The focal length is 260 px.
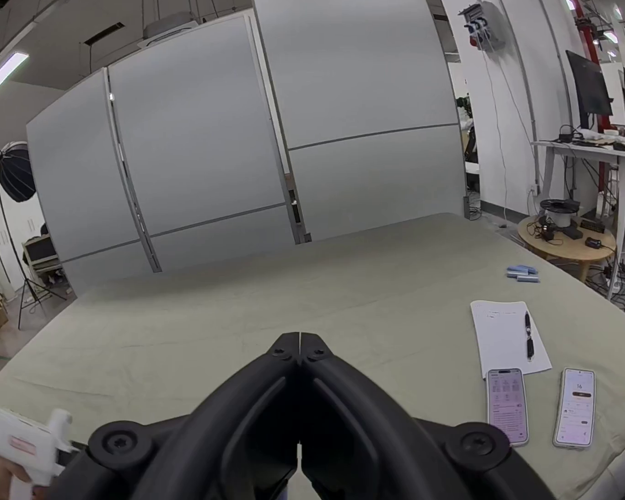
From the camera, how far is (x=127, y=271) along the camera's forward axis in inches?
60.31

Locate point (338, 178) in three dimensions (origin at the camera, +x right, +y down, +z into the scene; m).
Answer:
(0.153, -0.414, 1.473)

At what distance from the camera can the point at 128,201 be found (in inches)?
53.94

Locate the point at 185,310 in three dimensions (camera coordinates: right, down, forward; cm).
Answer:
(-42.7, 21.1, 79.9)

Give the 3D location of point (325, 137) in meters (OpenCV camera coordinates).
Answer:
(0.076, -0.633, 1.383)

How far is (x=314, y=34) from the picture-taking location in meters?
1.152

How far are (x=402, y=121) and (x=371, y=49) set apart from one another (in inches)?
19.19

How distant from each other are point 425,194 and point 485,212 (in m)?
1.160

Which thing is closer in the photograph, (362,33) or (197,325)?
(197,325)

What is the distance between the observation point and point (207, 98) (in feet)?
4.042

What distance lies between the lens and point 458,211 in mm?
1647

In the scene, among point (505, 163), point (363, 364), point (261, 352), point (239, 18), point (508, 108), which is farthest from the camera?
point (505, 163)

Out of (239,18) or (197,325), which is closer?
(197,325)

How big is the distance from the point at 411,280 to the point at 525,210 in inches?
69.16

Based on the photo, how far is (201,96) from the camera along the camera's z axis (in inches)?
48.16

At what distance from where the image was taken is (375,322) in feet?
1.964

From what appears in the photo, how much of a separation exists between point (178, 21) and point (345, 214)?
4.163 m

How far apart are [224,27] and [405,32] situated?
112.2 centimetres

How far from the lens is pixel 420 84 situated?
1.318 metres

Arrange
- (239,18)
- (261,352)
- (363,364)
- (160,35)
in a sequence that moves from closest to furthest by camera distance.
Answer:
(363,364)
(261,352)
(239,18)
(160,35)

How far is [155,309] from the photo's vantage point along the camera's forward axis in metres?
0.823

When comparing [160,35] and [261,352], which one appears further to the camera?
[160,35]

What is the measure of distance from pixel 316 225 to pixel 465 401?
129.9 cm
